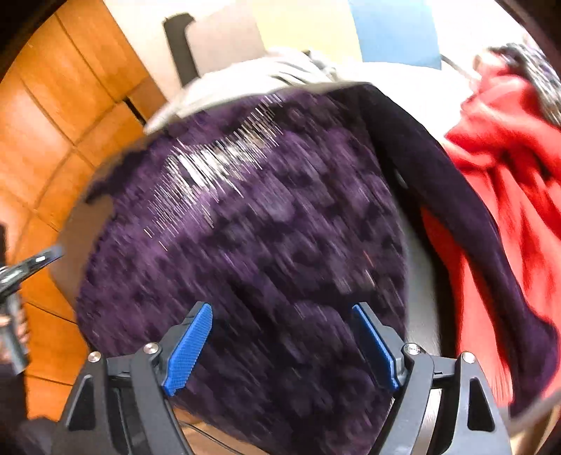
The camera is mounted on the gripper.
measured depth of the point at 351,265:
18 cm
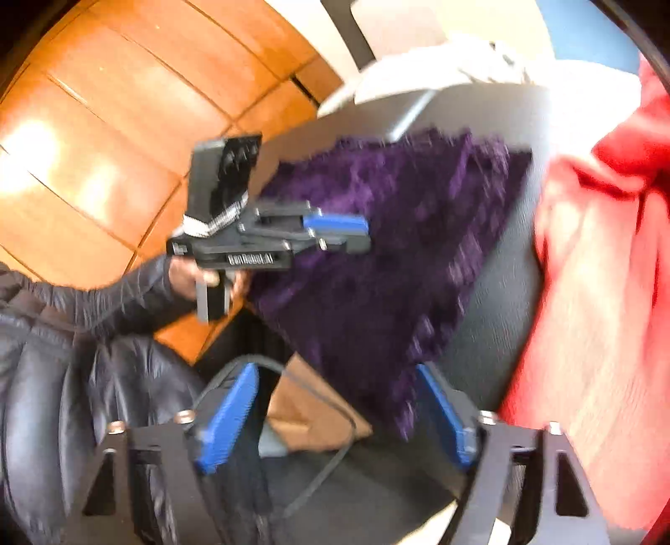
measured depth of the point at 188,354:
120 cm
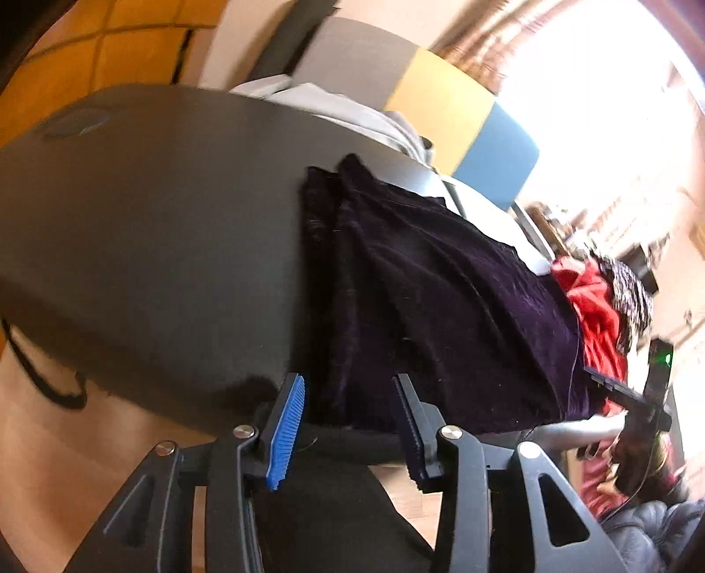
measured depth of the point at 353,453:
13 cm
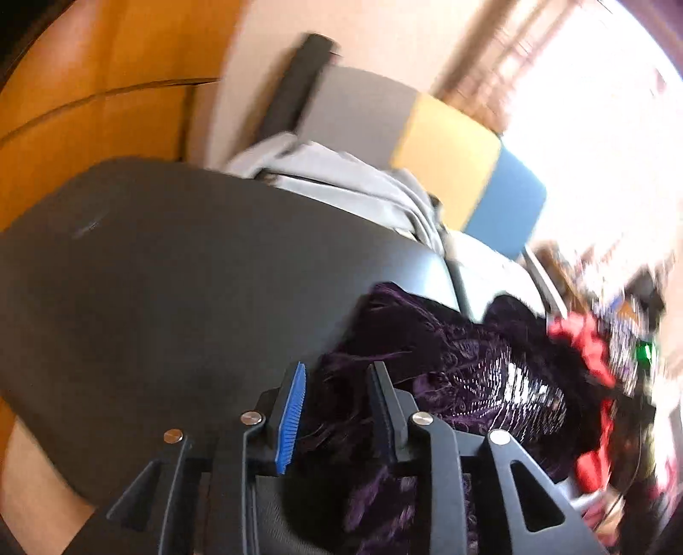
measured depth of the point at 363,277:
38 cm
